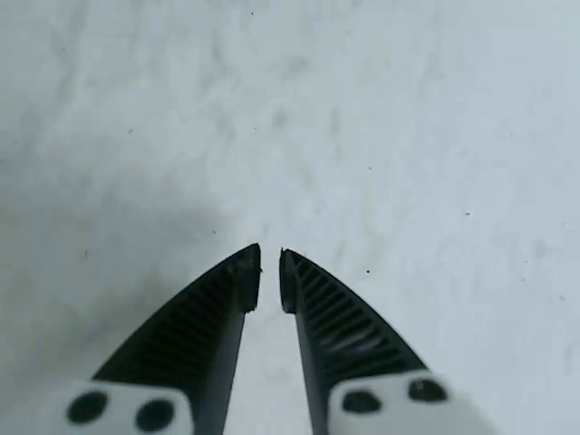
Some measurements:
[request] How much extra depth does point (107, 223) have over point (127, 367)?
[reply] approximately 0.051m
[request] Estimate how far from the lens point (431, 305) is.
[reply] approximately 0.184m
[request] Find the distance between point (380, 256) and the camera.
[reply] approximately 0.178m
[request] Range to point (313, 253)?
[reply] approximately 0.166m
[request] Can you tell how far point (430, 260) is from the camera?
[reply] approximately 0.188m
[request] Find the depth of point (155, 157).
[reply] approximately 0.147m
